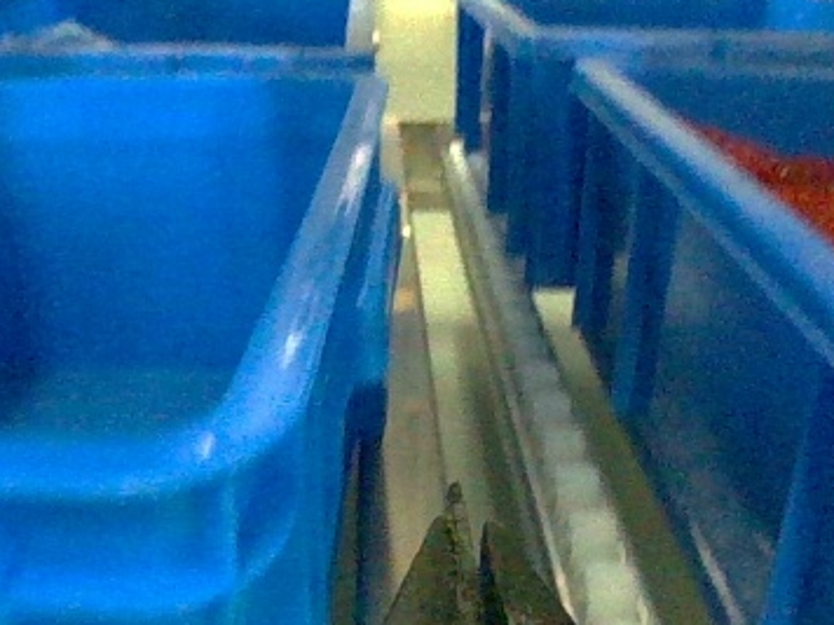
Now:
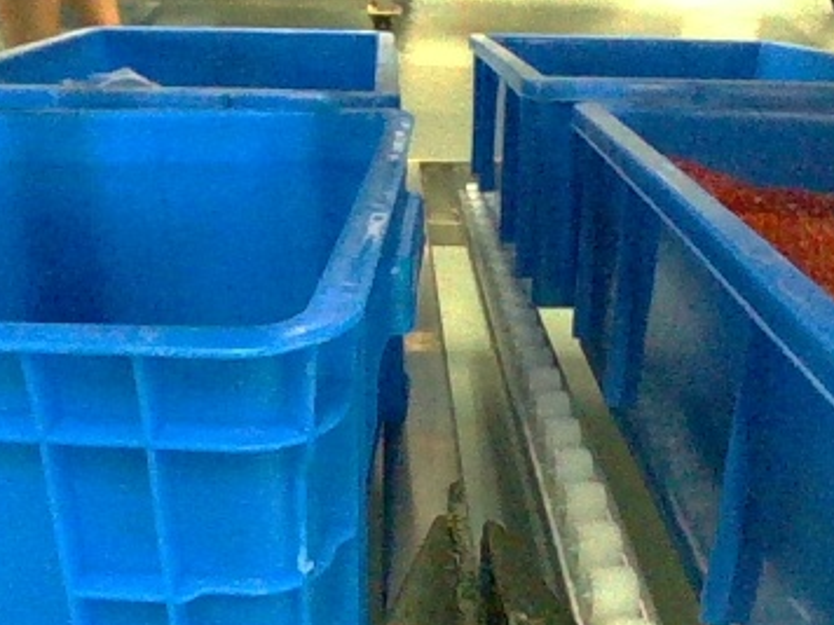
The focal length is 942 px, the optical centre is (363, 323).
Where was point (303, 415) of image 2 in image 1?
[222, 557]
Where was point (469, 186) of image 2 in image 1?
[453, 147]
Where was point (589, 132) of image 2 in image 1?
[593, 96]
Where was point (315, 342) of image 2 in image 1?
[233, 463]
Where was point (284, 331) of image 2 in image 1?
[190, 443]
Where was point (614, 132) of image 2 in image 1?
[623, 96]
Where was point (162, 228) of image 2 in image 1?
[99, 213]
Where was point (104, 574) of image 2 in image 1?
out of view
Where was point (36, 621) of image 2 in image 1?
out of view
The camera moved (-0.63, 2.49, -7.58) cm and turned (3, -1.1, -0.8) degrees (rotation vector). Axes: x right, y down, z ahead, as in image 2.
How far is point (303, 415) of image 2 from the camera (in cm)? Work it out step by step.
In image 1: (222, 557)
Lens distortion: small
Corrected for the turn = (222, 557) rotated by (-3, 1.1, 0.8) degrees = (235, 607)
Parallax in y = 607 − 415 = 192 px
Pixels from centre = 607 − 323 = 284 px
Depth = (focal length × move down − pixels from centre × move ahead) / parallax = (942 × 2.49 − 284 × (-7.58)) / 192 = (2345.58 − (-2152.72)) / 192 = 4498.3 / 192 = 23.4 cm
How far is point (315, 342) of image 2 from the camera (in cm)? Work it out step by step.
In image 1: (233, 463)
Lens distortion: small
Corrected for the turn = (233, 463) rotated by (-3, 1.1, 0.8) degrees = (248, 512)
Parallax in y = 512 − 342 = 170 px
Pixels from centre = 512 − 323 = 189 px
Depth = (focal length × move down − pixels from centre × move ahead) / parallax = (942 × 2.49 − 189 × (-7.58)) / 170 = (2345.58 − (-1432.62)) / 170 = 3778.2 / 170 = 22.2 cm
